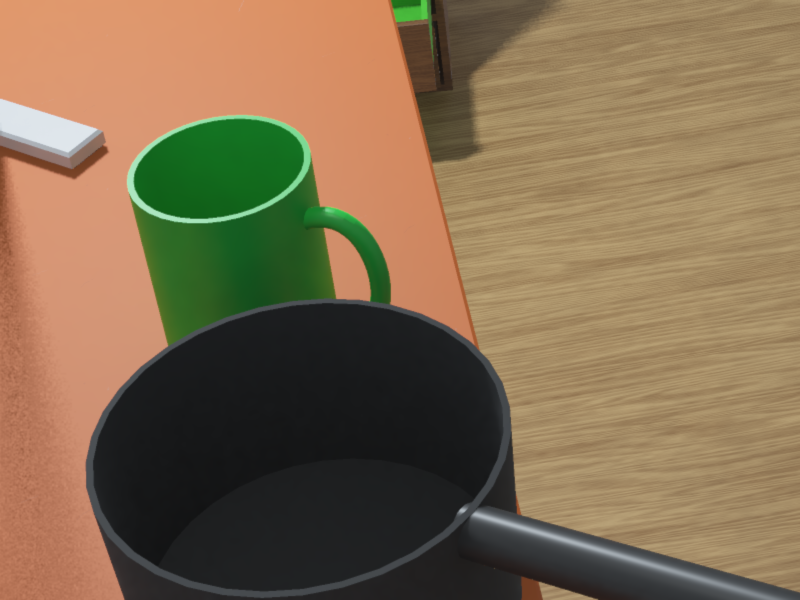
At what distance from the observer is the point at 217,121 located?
87.3 cm

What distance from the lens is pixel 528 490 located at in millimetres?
2079

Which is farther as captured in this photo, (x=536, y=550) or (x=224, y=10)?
(x=224, y=10)

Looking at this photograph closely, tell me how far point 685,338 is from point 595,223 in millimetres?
267

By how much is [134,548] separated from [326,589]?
14.5 centimetres

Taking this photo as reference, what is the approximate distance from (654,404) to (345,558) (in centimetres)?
141.1

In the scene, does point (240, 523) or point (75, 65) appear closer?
point (240, 523)

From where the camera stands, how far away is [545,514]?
2.046m

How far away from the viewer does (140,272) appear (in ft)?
3.202

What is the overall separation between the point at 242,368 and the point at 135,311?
16.8 cm

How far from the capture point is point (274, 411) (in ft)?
2.687

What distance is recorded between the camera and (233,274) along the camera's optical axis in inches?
32.58

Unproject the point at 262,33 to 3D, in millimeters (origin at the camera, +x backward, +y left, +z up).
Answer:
(-1157, 87, 169)

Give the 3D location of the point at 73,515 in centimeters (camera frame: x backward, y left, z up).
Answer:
(-83.8, 15.0, -9.9)

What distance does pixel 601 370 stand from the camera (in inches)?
87.49

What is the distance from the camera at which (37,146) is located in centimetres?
106.5

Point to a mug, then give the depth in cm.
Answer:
(244, 244), 81.9 cm

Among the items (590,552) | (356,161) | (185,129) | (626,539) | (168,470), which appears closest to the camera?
(590,552)
